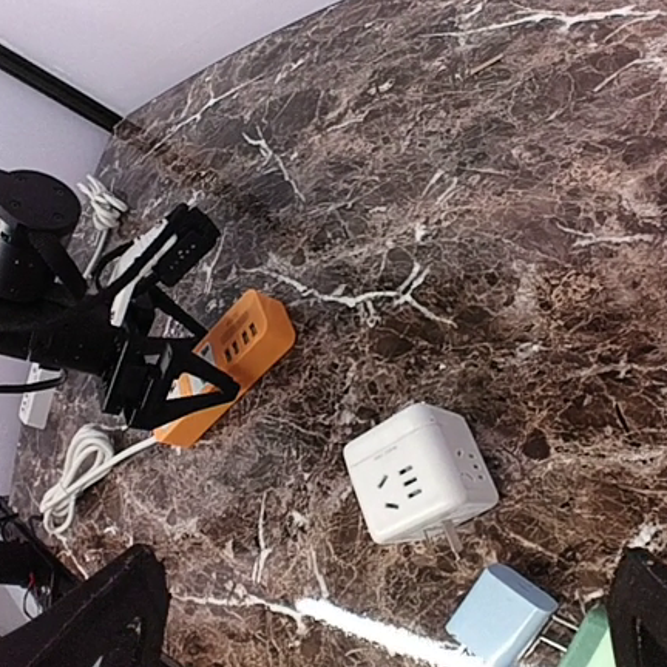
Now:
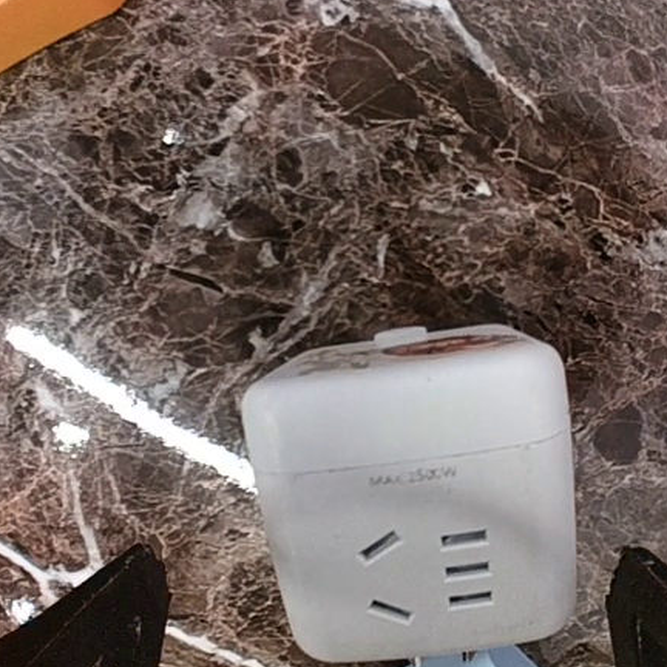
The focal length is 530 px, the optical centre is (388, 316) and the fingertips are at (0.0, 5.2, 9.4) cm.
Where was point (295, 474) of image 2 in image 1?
[353, 465]
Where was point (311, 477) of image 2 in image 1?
[359, 465]
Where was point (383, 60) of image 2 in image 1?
[394, 332]
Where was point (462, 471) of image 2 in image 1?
[398, 446]
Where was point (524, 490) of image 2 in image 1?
[419, 445]
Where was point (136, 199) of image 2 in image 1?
[322, 421]
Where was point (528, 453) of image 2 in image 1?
[418, 432]
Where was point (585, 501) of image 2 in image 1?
[531, 483]
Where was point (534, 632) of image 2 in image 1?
[439, 503]
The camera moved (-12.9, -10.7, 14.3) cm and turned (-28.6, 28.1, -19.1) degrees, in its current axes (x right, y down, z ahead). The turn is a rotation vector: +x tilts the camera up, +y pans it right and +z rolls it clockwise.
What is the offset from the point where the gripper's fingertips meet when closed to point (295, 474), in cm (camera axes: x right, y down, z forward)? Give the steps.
Match in image 1: (353, 465)
Lens distortion: small
Without the rotation = (353, 465) rotated by (28.6, -28.1, 19.1) degrees = (49, 121)
Parallax in y = 121 - 474 = -353 px
Pixels from centre = 121 - 316 = -195 px
Depth = (focal length · move down - pixels from centre · move ahead) / parallax = (530 · (-10.7) - (-195) · 14.3) / (-353) = (-5671 - (-2788.5)) / (-353) = -2882.5 / (-353) = 8.2 cm
Right of the camera = (x - centre x) · depth / focal length = (295 - 388) · 8.2 / 530 = -1.4 cm
Down from the camera = (y - centre y) · depth / focal length = (474 - 316) · 8.2 / 530 = 2.4 cm
From the fingertips = (right, down, depth) - fingertips = (-1.4, 2.4, 8.2) - (0.0, 5.2, 9.4) = (-1.4, -2.8, -1.2) cm
Would closing now pinch that exact spot? no
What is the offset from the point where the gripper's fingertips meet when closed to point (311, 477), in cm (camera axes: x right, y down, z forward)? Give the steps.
Match in image 1: (359, 465)
Lens distortion: small
Without the rotation = (359, 465) rotated by (28.6, -28.1, 19.1) degrees = (57, 124)
Parallax in y = 124 - 477 = -353 px
Pixels from centre = 124 - 316 = -192 px
Depth = (focal length · move down - pixels from centre · move ahead) / parallax = (530 · (-10.7) - (-192) · 14.3) / (-353) = (-5671 - (-2745.6)) / (-353) = -2925.4 / (-353) = 8.3 cm
Right of the camera = (x - centre x) · depth / focal length = (311 - 388) · 8.3 / 530 = -1.2 cm
Down from the camera = (y - centre y) · depth / focal length = (477 - 316) · 8.3 / 530 = 2.5 cm
From the fingertips = (right, down, depth) - fingertips = (-1.2, 2.5, 8.3) - (0.0, 5.2, 9.4) = (-1.2, -2.7, -1.1) cm
Would closing now pinch that exact spot? no
